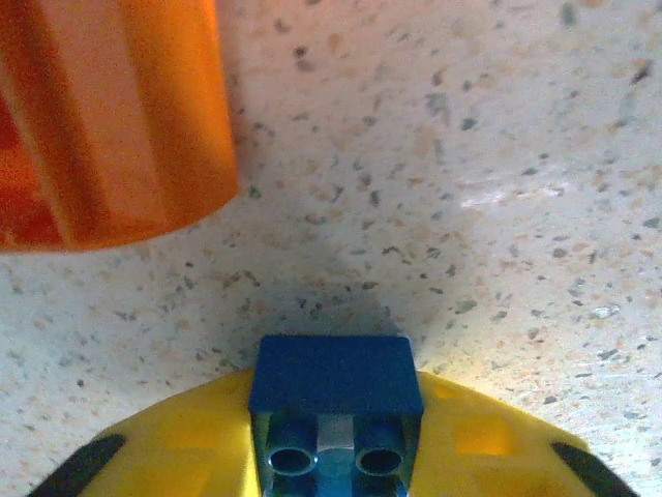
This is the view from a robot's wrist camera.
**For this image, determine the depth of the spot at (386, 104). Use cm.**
about 6.2 cm

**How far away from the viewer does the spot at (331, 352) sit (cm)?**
about 8.3 cm

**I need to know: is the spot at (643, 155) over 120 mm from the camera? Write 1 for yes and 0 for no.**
0

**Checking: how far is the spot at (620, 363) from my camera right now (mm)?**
about 92 mm

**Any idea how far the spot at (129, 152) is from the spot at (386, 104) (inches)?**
about 1.5 in

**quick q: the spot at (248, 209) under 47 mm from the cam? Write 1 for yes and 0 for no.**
0

